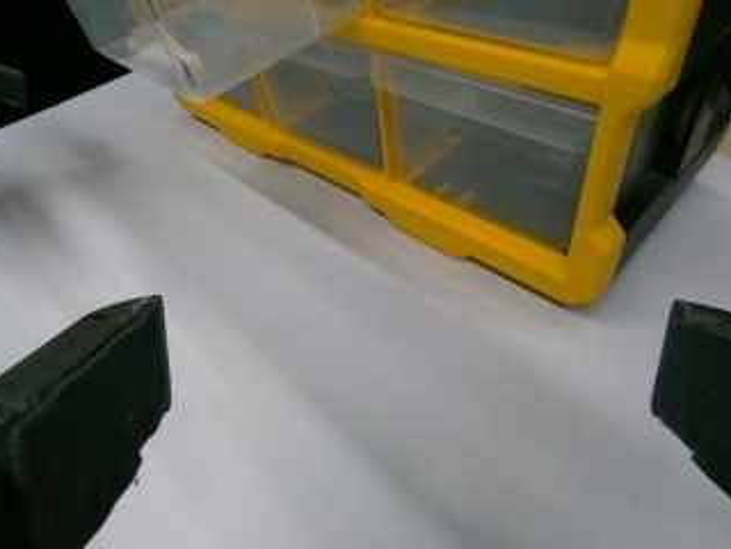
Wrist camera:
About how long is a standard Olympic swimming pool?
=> A standard Olympic swimming pool is 50 meters long.
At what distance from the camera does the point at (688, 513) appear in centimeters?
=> 17.9
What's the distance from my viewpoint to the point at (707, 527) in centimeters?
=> 17.6
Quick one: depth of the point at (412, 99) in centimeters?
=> 23.5
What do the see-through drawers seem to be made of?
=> They seem to be made of clear plastic.
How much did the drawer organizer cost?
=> The photo can't tell me what it cost.
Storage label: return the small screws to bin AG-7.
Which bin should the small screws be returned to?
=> Bin AG-7
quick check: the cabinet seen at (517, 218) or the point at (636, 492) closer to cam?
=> point at (636, 492)
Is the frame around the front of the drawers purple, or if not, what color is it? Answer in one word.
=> Yellow
